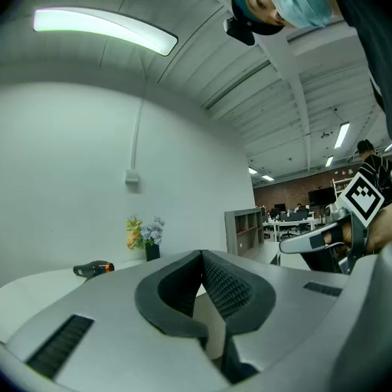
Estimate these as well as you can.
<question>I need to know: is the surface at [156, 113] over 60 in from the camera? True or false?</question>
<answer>false</answer>
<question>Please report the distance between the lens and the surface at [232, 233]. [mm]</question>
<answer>about 1269 mm</answer>
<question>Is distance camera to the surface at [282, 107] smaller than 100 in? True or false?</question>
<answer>true</answer>
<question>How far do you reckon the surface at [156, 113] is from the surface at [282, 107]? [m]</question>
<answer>about 2.01 m</answer>
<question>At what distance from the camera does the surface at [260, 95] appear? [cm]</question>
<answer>about 127 cm</answer>
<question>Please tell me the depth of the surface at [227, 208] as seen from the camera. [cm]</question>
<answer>about 142 cm</answer>
